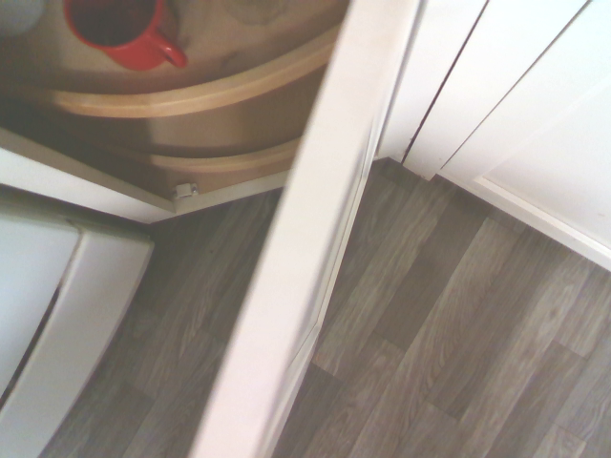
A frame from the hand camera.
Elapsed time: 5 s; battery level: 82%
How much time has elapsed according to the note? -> 5 s
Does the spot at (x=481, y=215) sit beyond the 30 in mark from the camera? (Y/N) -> Y.
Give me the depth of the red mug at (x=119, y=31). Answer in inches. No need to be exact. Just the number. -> 23
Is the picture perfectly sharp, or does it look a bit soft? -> It looks a bit soft and slightly blurry.
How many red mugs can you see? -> Just one.
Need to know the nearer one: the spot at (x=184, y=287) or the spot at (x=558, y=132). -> spot at (x=558, y=132)
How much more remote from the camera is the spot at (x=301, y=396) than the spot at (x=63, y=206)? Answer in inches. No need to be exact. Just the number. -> 11
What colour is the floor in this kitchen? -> The floor is a greyish-brown wood-look pattern.
